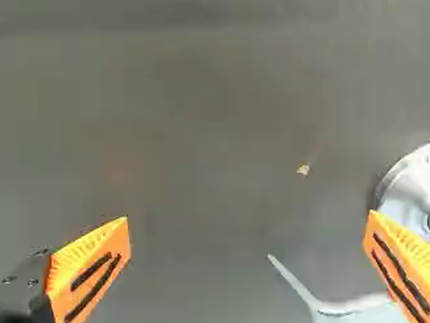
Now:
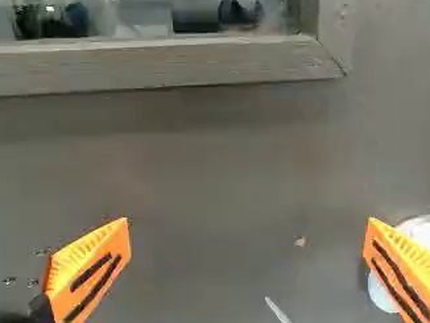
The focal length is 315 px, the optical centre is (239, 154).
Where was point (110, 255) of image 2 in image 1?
on the gripper
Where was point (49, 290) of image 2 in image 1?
on the gripper
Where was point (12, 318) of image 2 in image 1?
on the gripper
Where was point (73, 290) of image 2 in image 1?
on the gripper
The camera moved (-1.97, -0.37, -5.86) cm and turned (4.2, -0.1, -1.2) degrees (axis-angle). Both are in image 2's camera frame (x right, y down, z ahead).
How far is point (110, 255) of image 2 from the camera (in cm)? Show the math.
Match in image 1: it moves with the camera, so can't triangulate
Depth by eye ~ 16.4 cm
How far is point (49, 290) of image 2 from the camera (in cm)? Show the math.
Match in image 1: it moves with the camera, so can't triangulate
Depth by eye ~ 12.0 cm
